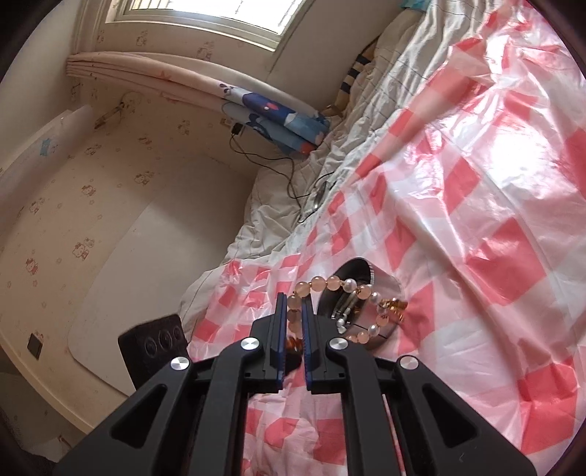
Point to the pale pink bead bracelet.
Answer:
(341, 284)

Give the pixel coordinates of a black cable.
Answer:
(289, 176)

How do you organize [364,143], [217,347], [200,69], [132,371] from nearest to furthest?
[132,371] < [217,347] < [364,143] < [200,69]

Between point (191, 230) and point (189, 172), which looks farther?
point (189, 172)

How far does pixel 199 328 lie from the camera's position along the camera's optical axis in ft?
1.67

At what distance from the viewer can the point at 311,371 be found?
2.77 inches

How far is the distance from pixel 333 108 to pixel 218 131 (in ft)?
2.29

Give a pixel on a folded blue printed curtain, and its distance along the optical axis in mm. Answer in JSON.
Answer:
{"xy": [271, 121], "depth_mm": 815}

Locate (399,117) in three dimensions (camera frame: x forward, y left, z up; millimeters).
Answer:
(309, -179, 218)

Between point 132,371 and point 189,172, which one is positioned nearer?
point 132,371

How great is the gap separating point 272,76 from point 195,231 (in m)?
0.82

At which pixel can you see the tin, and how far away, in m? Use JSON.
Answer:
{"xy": [381, 282], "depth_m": 0.211}

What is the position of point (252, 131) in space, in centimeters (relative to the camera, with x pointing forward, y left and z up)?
(104.9, 21.6, 59.1)

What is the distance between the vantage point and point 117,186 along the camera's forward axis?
900 mm

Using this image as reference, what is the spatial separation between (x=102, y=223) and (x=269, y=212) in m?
0.82

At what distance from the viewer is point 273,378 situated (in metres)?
0.07

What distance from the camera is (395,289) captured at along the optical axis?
0.706 ft

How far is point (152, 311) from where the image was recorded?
0.74m

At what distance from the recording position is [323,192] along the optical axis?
26.11 inches

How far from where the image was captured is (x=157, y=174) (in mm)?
1058

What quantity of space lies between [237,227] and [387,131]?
3.006 ft
